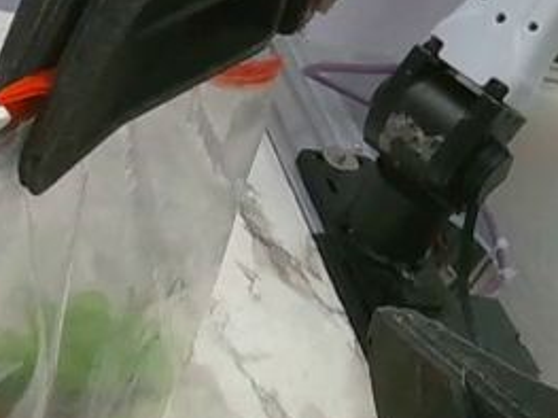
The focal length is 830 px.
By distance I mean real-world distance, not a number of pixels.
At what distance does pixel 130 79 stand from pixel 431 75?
354mm

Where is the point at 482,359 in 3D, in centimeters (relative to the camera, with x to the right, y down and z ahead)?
(2.8, 2.1, 11.8)

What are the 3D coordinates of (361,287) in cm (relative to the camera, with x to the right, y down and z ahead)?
(5.3, 5.2, 55.9)

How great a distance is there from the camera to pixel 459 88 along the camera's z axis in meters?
0.502

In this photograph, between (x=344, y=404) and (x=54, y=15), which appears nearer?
(x=54, y=15)

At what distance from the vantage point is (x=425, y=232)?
0.567 m

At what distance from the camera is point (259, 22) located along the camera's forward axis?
206 millimetres

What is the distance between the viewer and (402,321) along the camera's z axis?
0.455 feet

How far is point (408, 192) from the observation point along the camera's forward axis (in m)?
0.552

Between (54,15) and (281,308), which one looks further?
(281,308)

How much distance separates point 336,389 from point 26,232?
333 mm

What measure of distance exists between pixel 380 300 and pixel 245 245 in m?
0.096

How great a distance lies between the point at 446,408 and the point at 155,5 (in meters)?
0.102

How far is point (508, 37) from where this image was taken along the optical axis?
1.614 ft

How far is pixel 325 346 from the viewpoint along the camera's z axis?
514 millimetres

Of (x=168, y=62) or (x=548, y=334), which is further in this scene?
(x=548, y=334)

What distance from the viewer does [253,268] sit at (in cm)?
54.3
